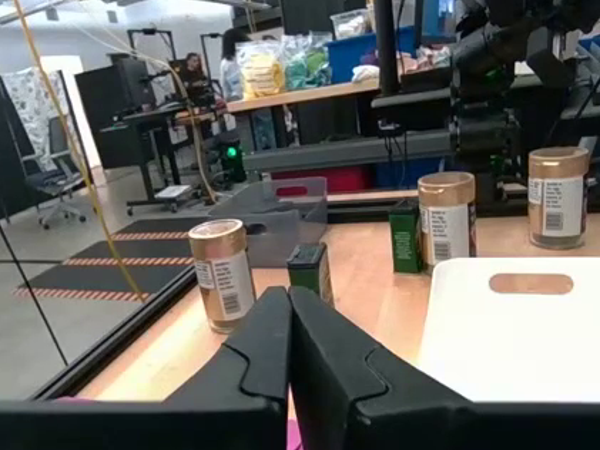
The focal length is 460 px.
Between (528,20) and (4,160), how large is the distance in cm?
562.8

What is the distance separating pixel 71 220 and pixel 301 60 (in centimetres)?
337.3

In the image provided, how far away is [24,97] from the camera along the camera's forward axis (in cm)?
500.4

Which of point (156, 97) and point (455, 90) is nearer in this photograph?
point (455, 90)

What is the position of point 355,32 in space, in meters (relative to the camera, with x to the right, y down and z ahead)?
(0.284, -1.020, 2.508)

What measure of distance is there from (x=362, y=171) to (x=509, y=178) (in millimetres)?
1785

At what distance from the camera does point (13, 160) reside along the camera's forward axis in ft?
16.22

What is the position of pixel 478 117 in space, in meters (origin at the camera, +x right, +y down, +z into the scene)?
(0.245, -0.150, 0.680)

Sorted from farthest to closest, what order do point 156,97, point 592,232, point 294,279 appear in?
point 156,97 → point 592,232 → point 294,279

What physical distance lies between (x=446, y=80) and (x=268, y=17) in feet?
17.25

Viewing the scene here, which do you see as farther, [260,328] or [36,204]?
[36,204]

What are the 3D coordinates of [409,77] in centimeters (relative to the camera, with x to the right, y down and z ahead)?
(29.5, -40.4, 131.8)

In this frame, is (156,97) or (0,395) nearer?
(0,395)

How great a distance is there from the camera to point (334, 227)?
0.77m

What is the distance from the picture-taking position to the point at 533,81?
111.9cm

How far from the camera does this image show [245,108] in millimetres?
2440

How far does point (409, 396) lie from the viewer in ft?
0.20

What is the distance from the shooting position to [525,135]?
1.18 metres

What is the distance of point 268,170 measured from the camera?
260.7 cm

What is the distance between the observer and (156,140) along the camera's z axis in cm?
468.2

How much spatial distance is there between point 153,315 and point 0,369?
2.08m

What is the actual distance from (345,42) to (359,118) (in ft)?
1.32

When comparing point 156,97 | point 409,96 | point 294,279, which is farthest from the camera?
point 156,97
